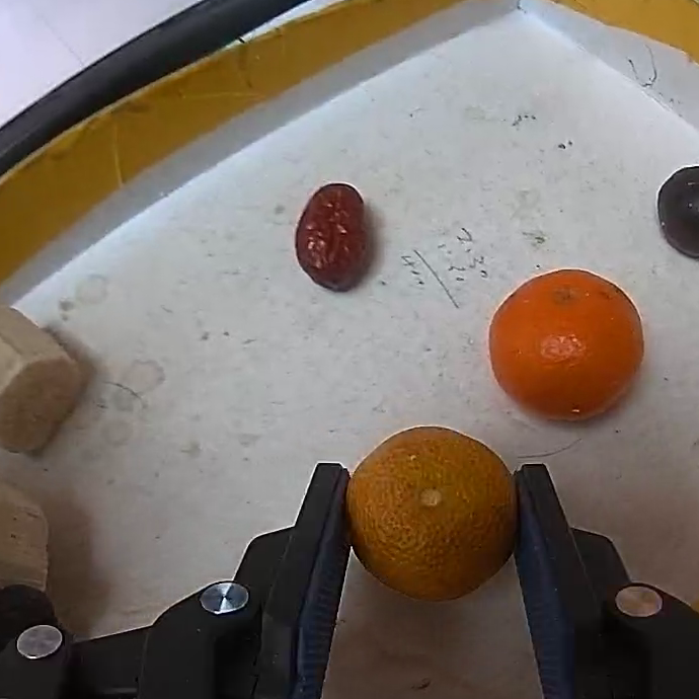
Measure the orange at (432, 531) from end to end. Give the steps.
True size ≈ 3.2 cm
Endpoints: (432, 425), (432, 602)
Size in pixels = 602 - 425 = 177 px
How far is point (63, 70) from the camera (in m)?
1.441
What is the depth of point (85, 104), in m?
0.206
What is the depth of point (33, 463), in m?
0.143
